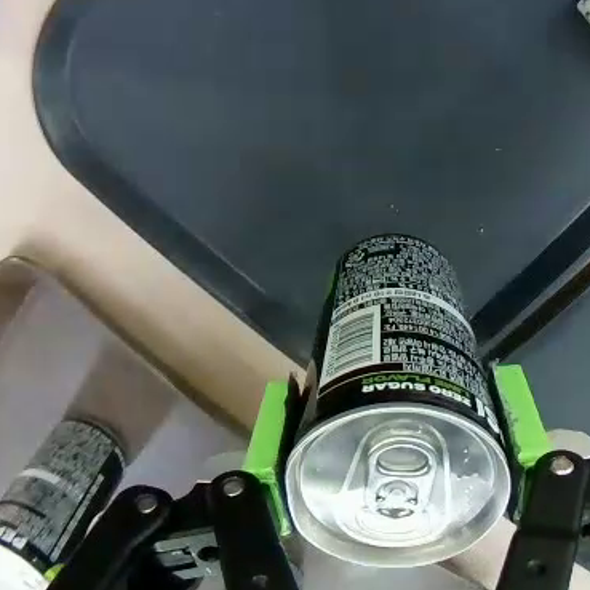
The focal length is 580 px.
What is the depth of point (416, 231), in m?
0.27
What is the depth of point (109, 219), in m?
0.27
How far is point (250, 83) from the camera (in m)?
0.24
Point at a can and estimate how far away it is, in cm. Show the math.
Location: (392, 350)
Endpoints: (315, 379), (506, 439)
Size in pixels = √((506 - 315)² + (439 - 379)²) = 200 px
True size ≈ 4.6 cm
Distance = focal length × true size / size in pixels = 580 × 4.6 / 200 = 13.3 cm
